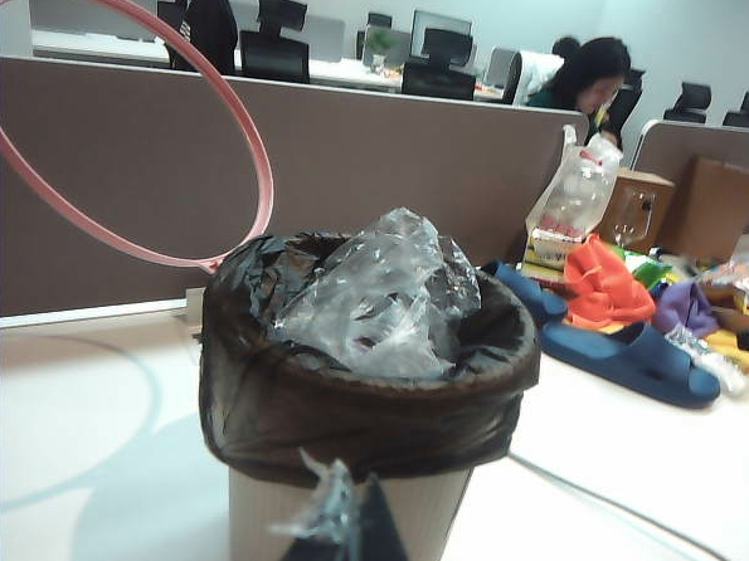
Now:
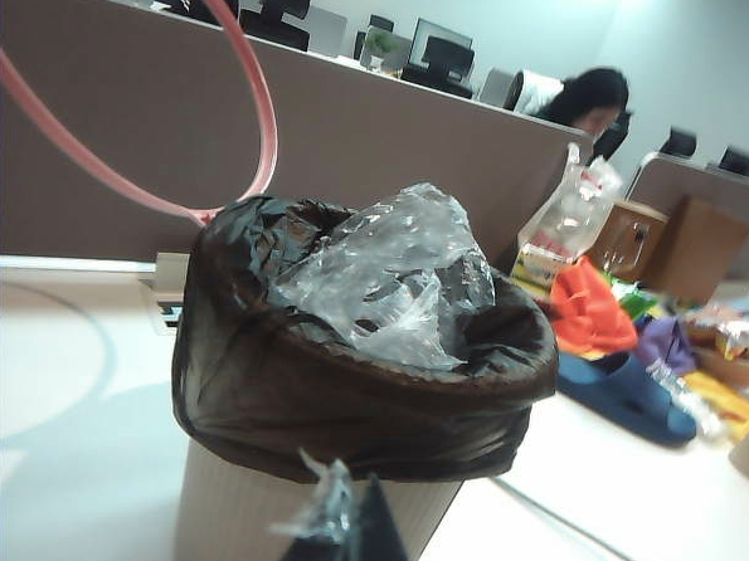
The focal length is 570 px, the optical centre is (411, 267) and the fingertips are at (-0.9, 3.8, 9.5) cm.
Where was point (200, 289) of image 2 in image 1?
[213, 334]
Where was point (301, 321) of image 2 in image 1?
[297, 353]
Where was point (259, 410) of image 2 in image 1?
[274, 432]
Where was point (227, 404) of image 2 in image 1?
[247, 430]
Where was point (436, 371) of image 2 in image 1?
[419, 380]
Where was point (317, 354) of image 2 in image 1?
[313, 380]
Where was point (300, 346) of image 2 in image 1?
[298, 375]
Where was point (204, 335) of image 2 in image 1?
[221, 373]
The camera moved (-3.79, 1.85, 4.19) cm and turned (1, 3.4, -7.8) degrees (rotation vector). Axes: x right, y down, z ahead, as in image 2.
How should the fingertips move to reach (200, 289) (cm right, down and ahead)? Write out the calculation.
Match in image 1: (213, 334)
Lens distortion: small
With the camera's turn undone = (213, 334) rotated by (-1, -3.4, 7.8) degrees = (166, 315)
Parallax in x = 166 - 200 = -34 px
Pixels from centre = 166 - 411 = -245 px
Depth = (focal length * move right - pixels from centre * move ahead) / parallax = (570 * (-3.79) - (-245) * 4.19) / (-34) = (-2160.3 - (-1026.55)) / (-34) = -1133.75 / (-34) = 33.3 cm
Right of the camera = (x - centre x) * depth / focal length = (200 - 411) * 33.3 / 570 = -12.3 cm
Down from the camera = (y - centre y) * depth / focal length = (289 - 267) * 33.3 / 570 = 1.3 cm
From the fingertips = (right, down, depth) - fingertips = (-12.3, 1.3, 33.3) - (-0.9, 3.8, 9.5) = (-11.4, -2.5, 23.8) cm
Would the fingertips close on that exact spot? no
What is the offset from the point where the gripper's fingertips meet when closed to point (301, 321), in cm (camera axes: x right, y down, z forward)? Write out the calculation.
Match in image 1: (297, 353)
Lens distortion: small
With the camera's turn undone = (297, 353) rotated by (-1, -3.4, 7.8) degrees = (250, 346)
Parallax in x = 250 - 301 = -51 px
Pixels from centre = 250 - 411 = -161 px
Depth = (focal length * move right - pixels from centre * move ahead) / parallax = (570 * (-3.79) - (-161) * 4.19) / (-51) = (-2160.3 - (-674.59)) / (-51) = -1485.71 / (-51) = 29.1 cm
Right of the camera = (x - centre x) * depth / focal length = (301 - 411) * 29.1 / 570 = -5.6 cm
Down from the camera = (y - centre y) * depth / focal length = (321 - 267) * 29.1 / 570 = 2.8 cm
From the fingertips = (right, down, depth) - fingertips = (-5.6, 2.8, 29.1) - (-0.9, 3.8, 9.5) = (-4.7, -1.0, 19.6) cm
Would the fingertips close on that exact spot? no
